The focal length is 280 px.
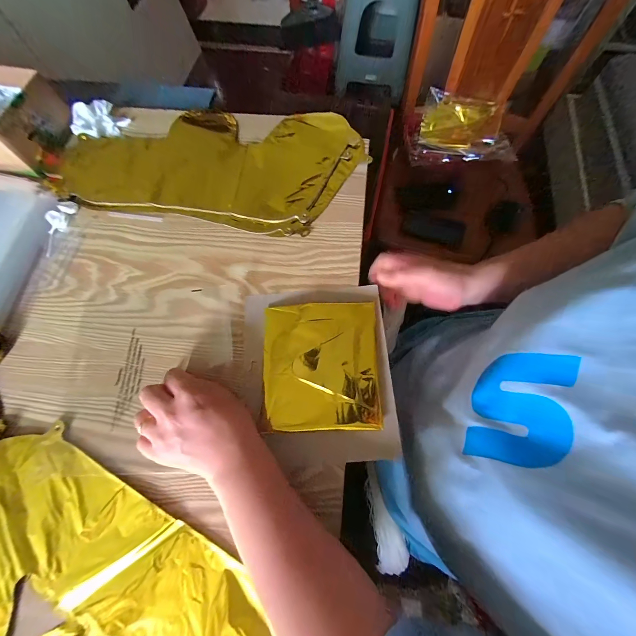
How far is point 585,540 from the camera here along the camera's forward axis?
0.13 meters

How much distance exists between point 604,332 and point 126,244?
495mm

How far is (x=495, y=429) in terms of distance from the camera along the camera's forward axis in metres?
0.19

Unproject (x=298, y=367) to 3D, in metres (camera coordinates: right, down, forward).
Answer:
(-0.021, 0.054, 0.300)

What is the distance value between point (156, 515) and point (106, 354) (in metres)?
0.19

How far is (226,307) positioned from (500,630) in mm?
360

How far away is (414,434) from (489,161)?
0.75 m

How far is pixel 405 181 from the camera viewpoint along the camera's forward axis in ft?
2.61

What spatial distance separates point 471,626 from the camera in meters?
0.19

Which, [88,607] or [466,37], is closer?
[88,607]

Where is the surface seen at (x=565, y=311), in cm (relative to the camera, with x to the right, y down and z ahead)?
(16.1, -0.4, 17.9)

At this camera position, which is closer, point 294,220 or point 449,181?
point 294,220

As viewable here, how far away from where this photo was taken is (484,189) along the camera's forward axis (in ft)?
2.52

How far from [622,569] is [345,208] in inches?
14.96

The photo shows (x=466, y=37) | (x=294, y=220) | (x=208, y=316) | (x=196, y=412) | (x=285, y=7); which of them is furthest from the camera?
(x=285, y=7)

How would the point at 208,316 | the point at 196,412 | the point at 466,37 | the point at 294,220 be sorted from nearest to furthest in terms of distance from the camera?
the point at 196,412, the point at 208,316, the point at 294,220, the point at 466,37

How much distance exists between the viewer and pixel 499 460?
0.573ft

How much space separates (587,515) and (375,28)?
212.1 cm

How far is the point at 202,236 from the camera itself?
0.38 metres

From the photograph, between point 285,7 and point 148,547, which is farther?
point 285,7

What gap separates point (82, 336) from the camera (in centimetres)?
33.5

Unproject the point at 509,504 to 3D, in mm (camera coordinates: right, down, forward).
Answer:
(111, 108, 160)

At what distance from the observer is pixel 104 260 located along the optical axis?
1.214ft
